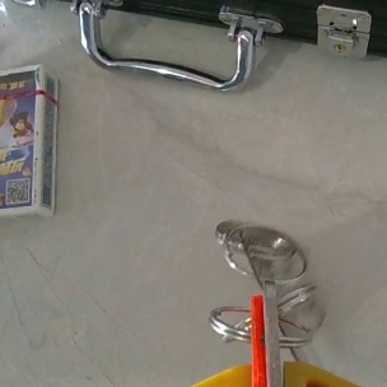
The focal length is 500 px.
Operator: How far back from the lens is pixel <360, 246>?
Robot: 10.0 in
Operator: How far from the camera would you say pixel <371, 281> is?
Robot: 9.7 in
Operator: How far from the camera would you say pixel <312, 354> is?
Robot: 9.7 in
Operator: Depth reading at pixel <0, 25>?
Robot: 13.6 in
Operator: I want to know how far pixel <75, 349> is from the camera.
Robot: 10.9 in
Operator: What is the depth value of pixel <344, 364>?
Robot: 9.5 in
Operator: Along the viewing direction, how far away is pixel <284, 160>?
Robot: 10.8 in
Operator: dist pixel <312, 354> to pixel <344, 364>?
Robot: 0.7 in
